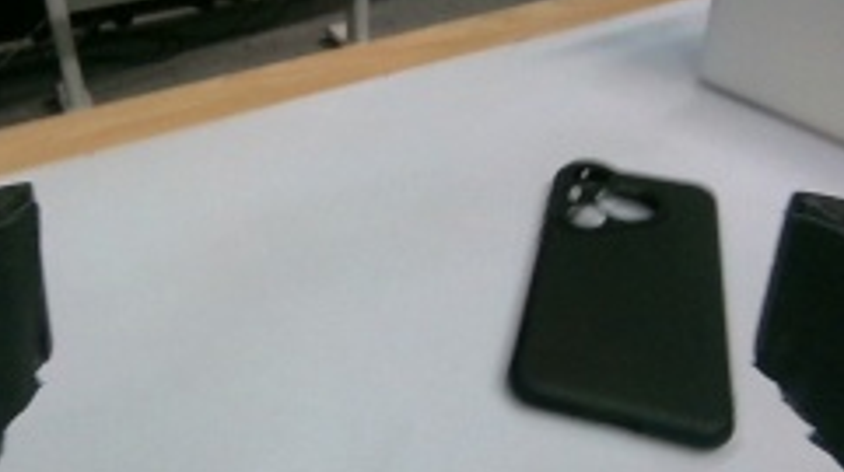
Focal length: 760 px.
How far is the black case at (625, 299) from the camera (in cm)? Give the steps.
True span ~ 7.5 cm
Edge pixels: (533, 279), (724, 322)
Apparent span = sqrt((724 - 533)**2 + (322 - 279)**2) = 196 px
Distance = focal length * true span / apparent span = 760 * 7.5 / 196 = 29.1 cm
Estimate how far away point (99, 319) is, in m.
0.32
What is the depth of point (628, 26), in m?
0.58
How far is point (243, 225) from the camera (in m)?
0.37
